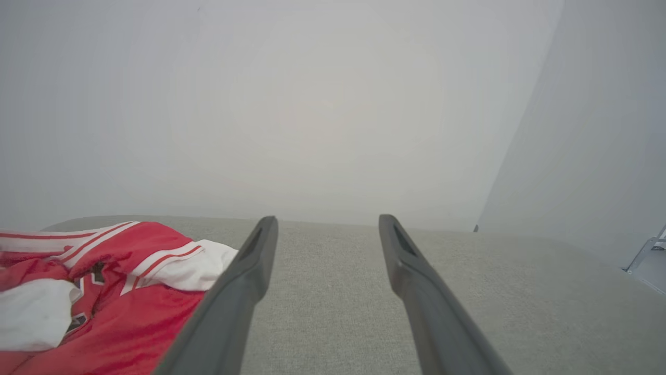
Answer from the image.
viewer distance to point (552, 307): 13.0 in
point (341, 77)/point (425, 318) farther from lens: Point (341, 77)
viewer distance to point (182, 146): 21.0 in
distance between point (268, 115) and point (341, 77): 6.9 in
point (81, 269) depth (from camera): 9.1 in
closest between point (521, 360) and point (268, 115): Point (521, 360)
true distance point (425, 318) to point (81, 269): 12.3 in
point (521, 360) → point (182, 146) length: 25.6 in
